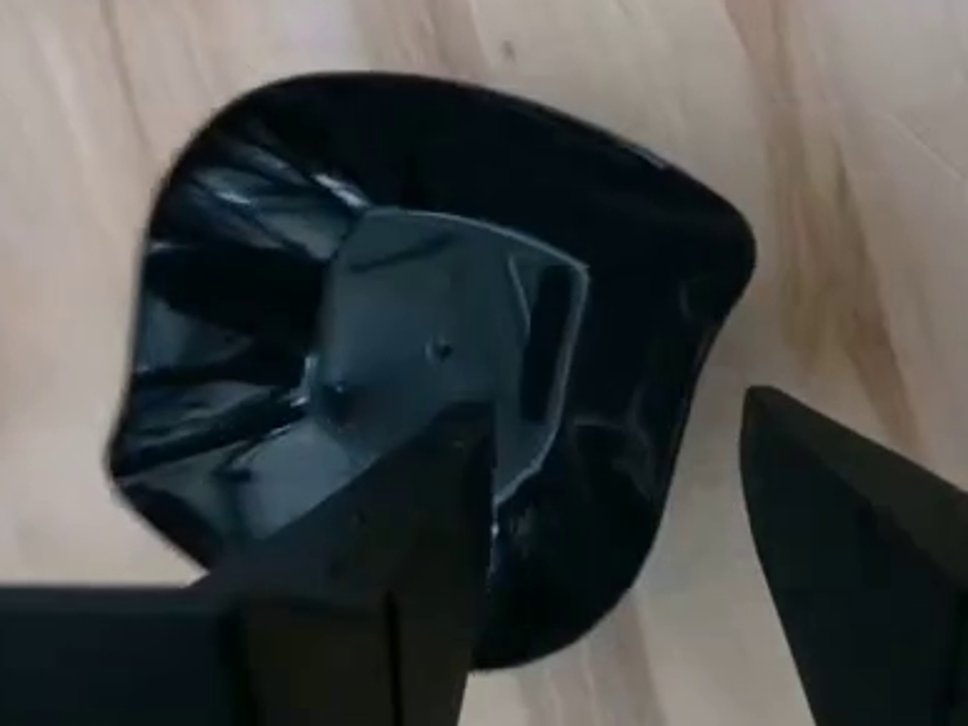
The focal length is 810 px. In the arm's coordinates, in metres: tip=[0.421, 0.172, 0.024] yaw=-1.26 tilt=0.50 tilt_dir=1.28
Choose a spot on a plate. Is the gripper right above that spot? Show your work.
Plate: at (456, 304)
Going straight down, the gripper lands at: (612, 419)
Error right in the picture ≈ -0.018 m
Error up in the picture ≈ 0.016 m
Picture right, in the arm's axes = (cos(yaw), sin(yaw)) = (cos(-1.26), sin(-1.26)) = (0.306, -0.952)
Picture up, in the arm's axes = (-sin(yaw), cos(yaw)) = (0.952, 0.306)
Move = error right × picture right + error up × picture up = -0.018 × (0.306, -0.952) + 0.016 × (0.952, 0.306) = (0.010, 0.022) m
Goal = tip + move = (0.421, 0.172) + (0.010, 0.022) = (0.431, 0.194) m
Distance to move = √(0.010² + 0.022²) = 0.024 m
Lined up (within 0.02 m)? 0.024 ≥ 0.02, so no
